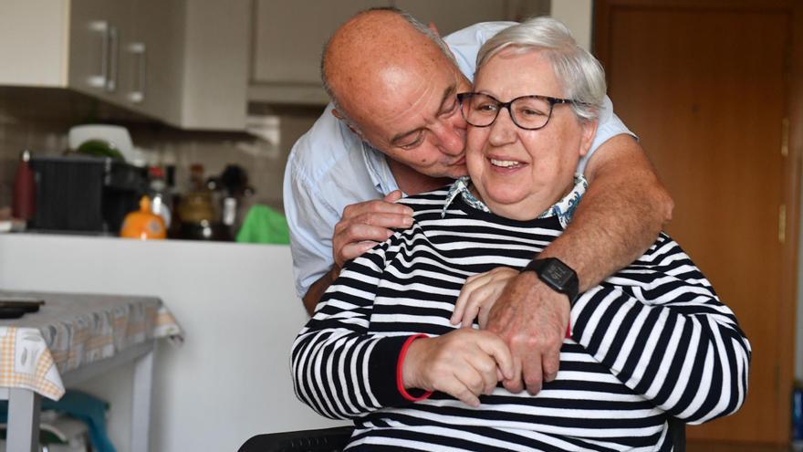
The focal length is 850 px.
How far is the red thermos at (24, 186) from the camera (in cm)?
286.1
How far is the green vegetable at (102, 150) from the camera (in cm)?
314.3
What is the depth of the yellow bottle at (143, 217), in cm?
277.1
